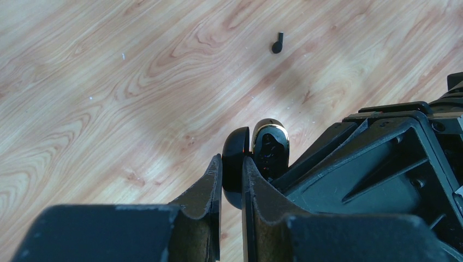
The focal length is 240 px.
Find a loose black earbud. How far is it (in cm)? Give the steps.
Pixel: (278, 42)
Endpoints: (276, 54), (278, 32)
Size in the image = sqrt((278 - 276)^2 + (54 - 32)^2) = 22 px
Real size ≈ 3.2 cm
Depth = focal length * real size / size in the image = 240 * 3.2 / 22 = 34.9 cm
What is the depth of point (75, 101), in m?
0.281
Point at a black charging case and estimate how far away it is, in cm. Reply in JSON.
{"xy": [236, 150], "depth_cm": 13.4}
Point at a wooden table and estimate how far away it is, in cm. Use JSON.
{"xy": [109, 82], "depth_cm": 28.7}
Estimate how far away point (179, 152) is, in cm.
33.2
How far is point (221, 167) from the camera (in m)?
0.124
